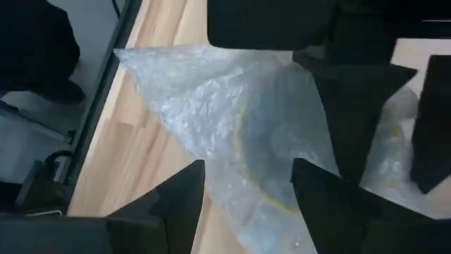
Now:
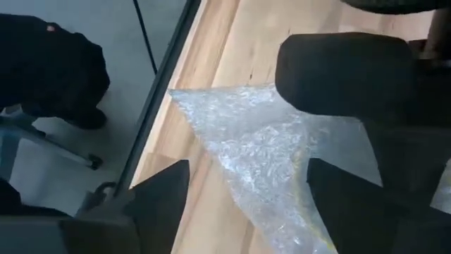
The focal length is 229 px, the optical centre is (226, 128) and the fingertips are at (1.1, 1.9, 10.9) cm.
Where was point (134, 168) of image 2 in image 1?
[91, 135]
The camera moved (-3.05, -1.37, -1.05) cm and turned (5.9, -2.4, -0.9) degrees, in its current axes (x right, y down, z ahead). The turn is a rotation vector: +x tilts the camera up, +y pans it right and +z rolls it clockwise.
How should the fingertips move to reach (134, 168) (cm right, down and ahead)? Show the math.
In image 1: (91, 135)
Lens distortion: small
Corrected for the turn = (91, 135) rotated by (-5.9, 2.4, 0.9) degrees = (102, 156)
Disparity in x = 102 - 134 = -32 px
Pixels from centre = 102 - 226 = -124 px
Depth = (focal length * move right - pixels from centre * move ahead) / disparity = (229 * (-3.05) - (-124) * (-1.05)) / (-32) = (-698.45 - 130.2) / (-32) = -828.65 / (-32) = 25.9 cm
Right of the camera ~ -10.5 cm
Down from the camera ~ 4.7 cm
From the fingertips = (right, down, depth) - fingertips = (-10.5, 4.7, 25.9) - (1.1, 1.9, 10.9) = (-11.6, 2.8, 15.0) cm
Would the fingertips close on that exact spot? no
